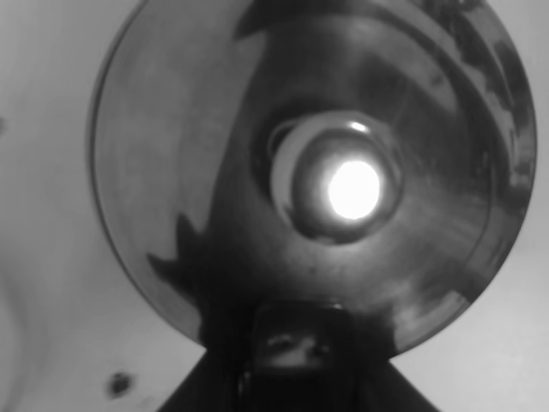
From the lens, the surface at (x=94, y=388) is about 21.1 centimeters away.
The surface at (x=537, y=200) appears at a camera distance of 18.7 centimeters.
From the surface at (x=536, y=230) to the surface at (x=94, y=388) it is 17.9 centimeters.
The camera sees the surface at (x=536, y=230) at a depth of 18.8 centimeters.
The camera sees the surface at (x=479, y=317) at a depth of 19.4 centimeters.
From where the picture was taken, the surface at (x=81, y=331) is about 20.9 centimeters away.
